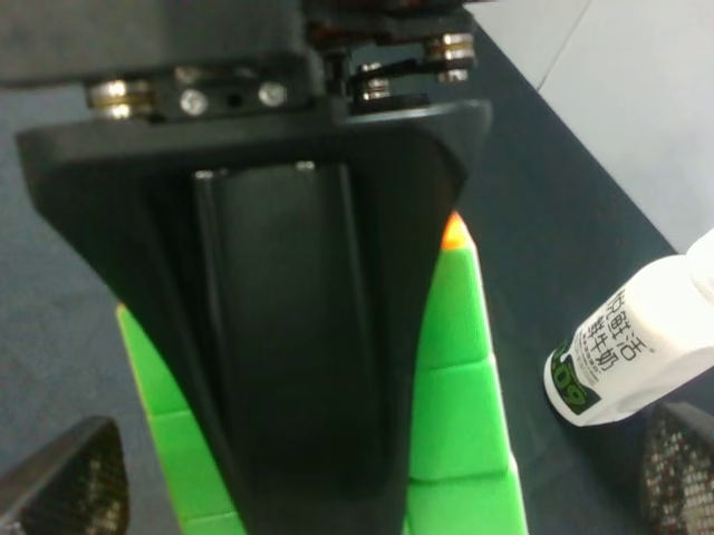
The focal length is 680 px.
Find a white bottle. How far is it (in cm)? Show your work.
Position in the image: (645, 342)
Edges: (618, 292), (676, 388)
Size in the image = sqrt((676 - 618)^2 + (388 - 292)^2) = 112 px
Actual size ≈ 5.8 cm
Distance from the camera = focal length * actual size / size in the image = 680 * 5.8 / 112 = 35.2 cm
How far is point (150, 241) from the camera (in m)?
0.080
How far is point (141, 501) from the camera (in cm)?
32.4
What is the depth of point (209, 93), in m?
0.076
